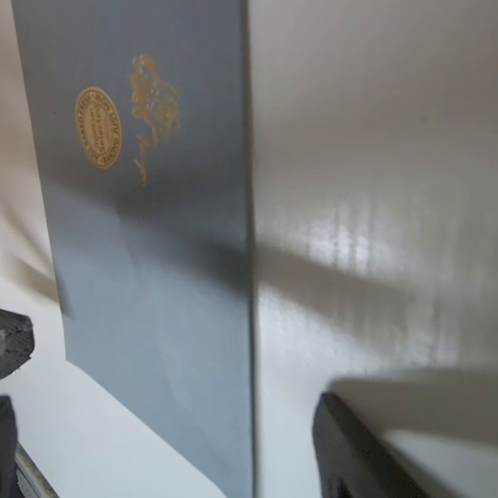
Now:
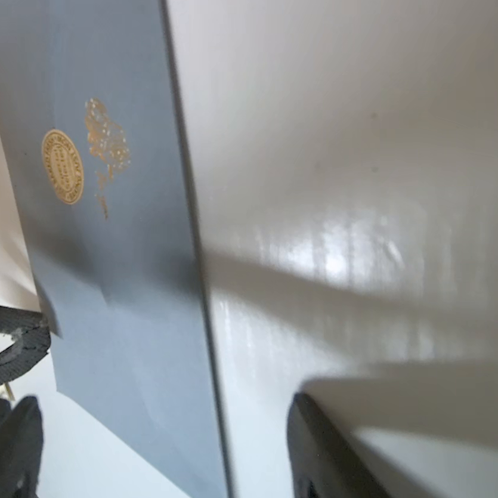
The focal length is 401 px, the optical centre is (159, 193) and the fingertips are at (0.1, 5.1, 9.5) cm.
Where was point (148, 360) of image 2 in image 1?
[176, 337]
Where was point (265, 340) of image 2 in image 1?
[299, 333]
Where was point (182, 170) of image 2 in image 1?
[242, 139]
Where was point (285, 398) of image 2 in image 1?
[314, 394]
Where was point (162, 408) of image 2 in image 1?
[186, 387]
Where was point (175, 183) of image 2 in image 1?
[231, 153]
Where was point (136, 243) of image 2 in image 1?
[176, 214]
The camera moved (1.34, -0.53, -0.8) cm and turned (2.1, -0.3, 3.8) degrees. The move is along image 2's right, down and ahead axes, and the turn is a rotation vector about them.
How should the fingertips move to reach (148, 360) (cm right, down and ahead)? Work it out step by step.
Same point in image 1: (176, 337)
Lens distortion: small
Corrected for the turn = (176, 337) rotated by (-2.1, 0.3, -3.8) degrees = (188, 352)
Shift in x = 188 − 148 = 40 px
Pixels from centre = 188 − 159 = 29 px
Depth = (focal length × move right − pixels from centre × move ahead) / shift = (401 × 1.34 − 29 × (-0.8)) / 40 = (537.34 − (-23.2)) / 40 = 560.54 / 40 = 14.0 cm
Right of the camera ≈ -0.4 cm
Down from the camera ≈ 5.4 cm
Offset = (right, down, depth) − fingertips = (-0.4, 5.4, 14.0) − (0.1, 5.1, 9.5) = (-0.5, 0.3, 4.5) cm
Is that point where the fingertips would close? no
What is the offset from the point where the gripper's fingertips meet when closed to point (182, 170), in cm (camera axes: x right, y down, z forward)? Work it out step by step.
Same point in image 1: (242, 139)
Lens distortion: small
Corrected for the turn = (242, 139) rotated by (-2.1, 0.3, -3.8) degrees = (241, 148)
Shift in x = 241 − 182 = 59 px
Pixels from centre = 241 − 159 = 82 px
Depth = (focal length × move right − pixels from centre × move ahead) / shift = (401 × 1.34 − 82 × (-0.8)) / 59 = (537.34 − (-65.6)) / 59 = 602.94 / 59 = 10.2 cm
Right of the camera = (x − centre x) × depth / focal length = (182 − 159) × 10.2 / 401 = 0.6 cm
Down from the camera = (y − centre y) × depth / focal length = (170 − 193) × 10.2 / 401 = -0.6 cm
Offset = (right, down, depth) − fingertips = (0.6, -0.6, 10.2) − (0.1, 5.1, 9.5) = (0.5, -5.7, 0.7) cm
Is that point where the fingertips would close? no
